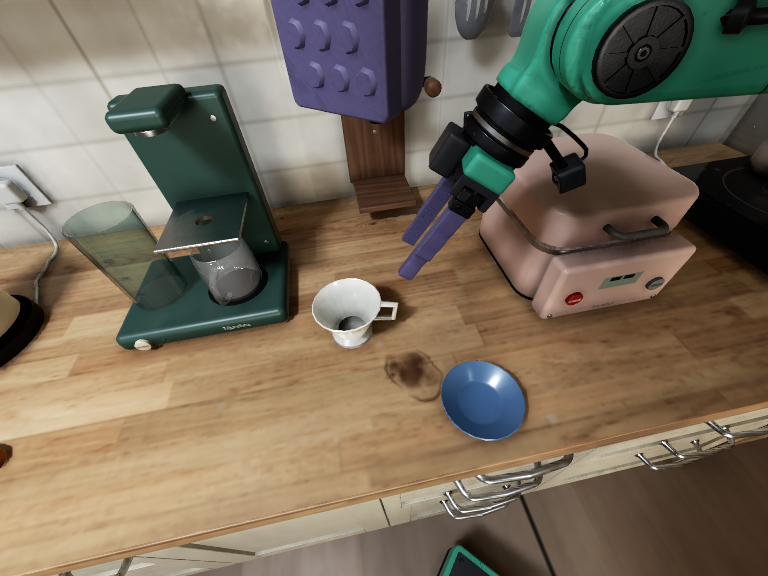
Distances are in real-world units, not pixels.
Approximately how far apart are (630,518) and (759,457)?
570 mm

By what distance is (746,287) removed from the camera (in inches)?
20.37

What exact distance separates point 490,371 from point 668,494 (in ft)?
3.97

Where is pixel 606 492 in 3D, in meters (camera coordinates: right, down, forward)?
(0.772, 0.709, 1.091)

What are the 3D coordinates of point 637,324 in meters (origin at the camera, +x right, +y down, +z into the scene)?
(0.388, 0.056, 0.481)

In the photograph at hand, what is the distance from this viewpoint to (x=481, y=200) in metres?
0.28

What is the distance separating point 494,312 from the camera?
51.1 cm

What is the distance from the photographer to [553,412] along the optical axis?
400 mm

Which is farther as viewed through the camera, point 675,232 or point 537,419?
point 675,232

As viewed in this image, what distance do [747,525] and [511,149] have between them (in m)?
1.58

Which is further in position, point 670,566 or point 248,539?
point 670,566

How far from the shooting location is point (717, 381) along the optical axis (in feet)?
1.36

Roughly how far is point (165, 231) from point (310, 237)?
0.28m

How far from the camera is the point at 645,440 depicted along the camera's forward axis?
2.217 ft

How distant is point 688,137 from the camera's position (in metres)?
0.83

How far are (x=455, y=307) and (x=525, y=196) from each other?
198 mm

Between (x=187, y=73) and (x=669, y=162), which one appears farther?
(x=669, y=162)

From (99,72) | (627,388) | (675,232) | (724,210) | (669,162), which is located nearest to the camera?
(627,388)

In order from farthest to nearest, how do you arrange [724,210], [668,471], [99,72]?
1. [668,471]
2. [724,210]
3. [99,72]

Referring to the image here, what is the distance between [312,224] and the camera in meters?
0.70

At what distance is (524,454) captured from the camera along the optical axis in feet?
1.21

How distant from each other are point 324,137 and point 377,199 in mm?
171

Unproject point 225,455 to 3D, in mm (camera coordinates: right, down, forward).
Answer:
(-195, 206, 387)
